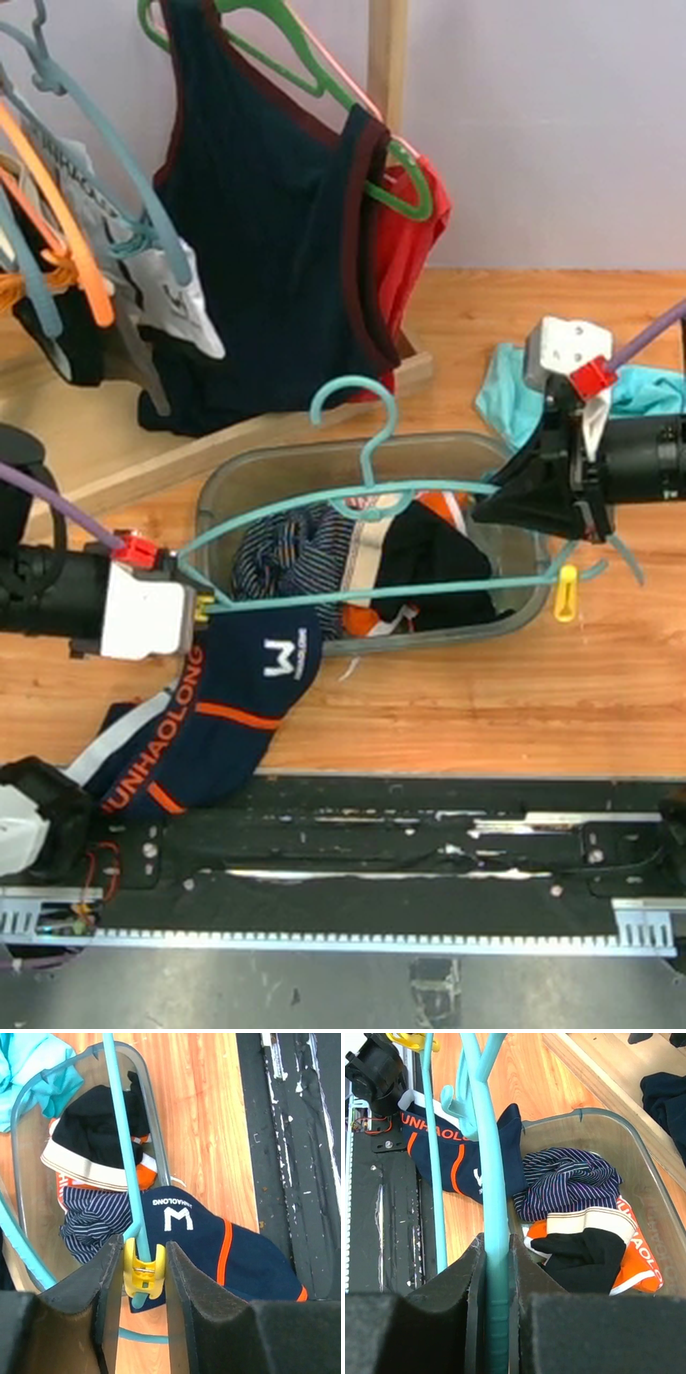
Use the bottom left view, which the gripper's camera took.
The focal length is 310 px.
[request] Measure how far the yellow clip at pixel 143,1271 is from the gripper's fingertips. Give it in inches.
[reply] It's 0.5 in.
